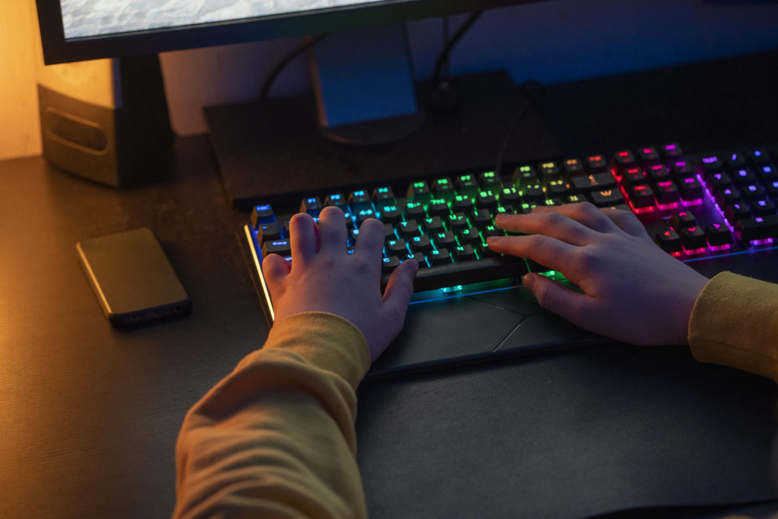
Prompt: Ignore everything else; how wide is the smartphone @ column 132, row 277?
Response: Approx. 70 mm

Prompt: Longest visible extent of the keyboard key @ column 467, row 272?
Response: Approx. 112 mm

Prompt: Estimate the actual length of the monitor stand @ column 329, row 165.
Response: Approx. 305 mm

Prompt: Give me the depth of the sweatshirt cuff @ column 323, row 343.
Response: Approx. 799 mm

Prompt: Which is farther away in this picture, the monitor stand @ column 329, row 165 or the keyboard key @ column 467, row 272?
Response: The monitor stand

